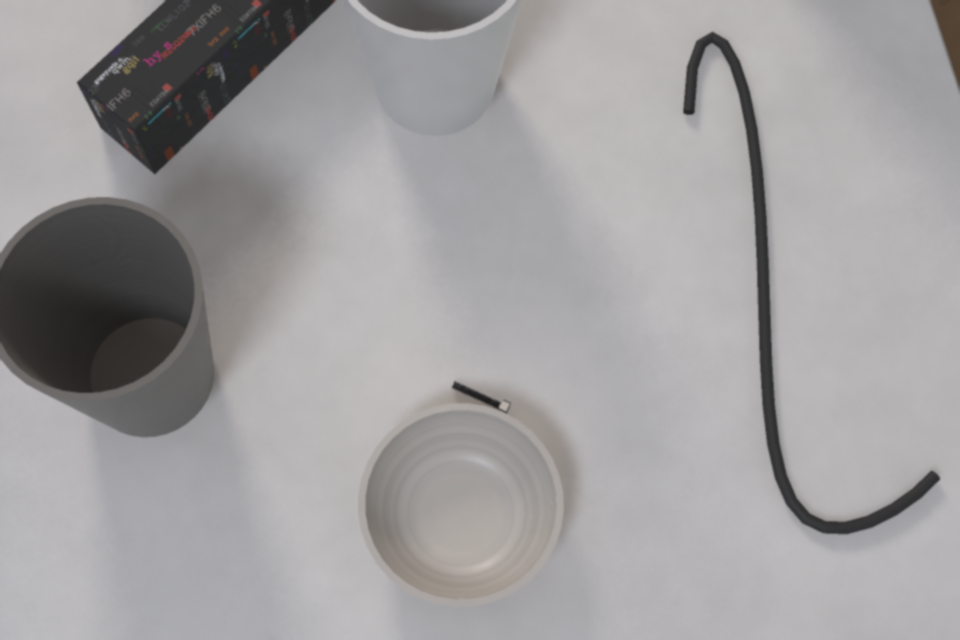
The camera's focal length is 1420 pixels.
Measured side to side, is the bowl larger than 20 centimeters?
No.
